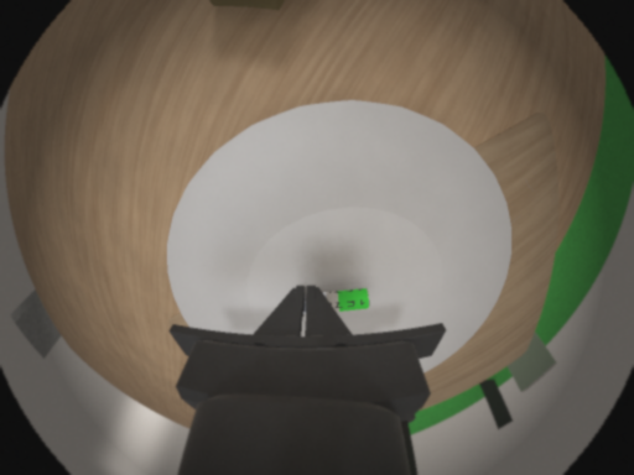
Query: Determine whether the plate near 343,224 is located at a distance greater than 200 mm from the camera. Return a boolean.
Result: false
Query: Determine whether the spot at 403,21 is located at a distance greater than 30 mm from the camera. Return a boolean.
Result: true
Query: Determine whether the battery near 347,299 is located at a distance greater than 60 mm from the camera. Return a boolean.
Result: true
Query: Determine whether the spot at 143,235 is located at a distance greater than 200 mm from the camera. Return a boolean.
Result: false
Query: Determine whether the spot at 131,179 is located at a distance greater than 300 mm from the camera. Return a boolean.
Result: false
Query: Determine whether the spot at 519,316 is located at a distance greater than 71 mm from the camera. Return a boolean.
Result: true
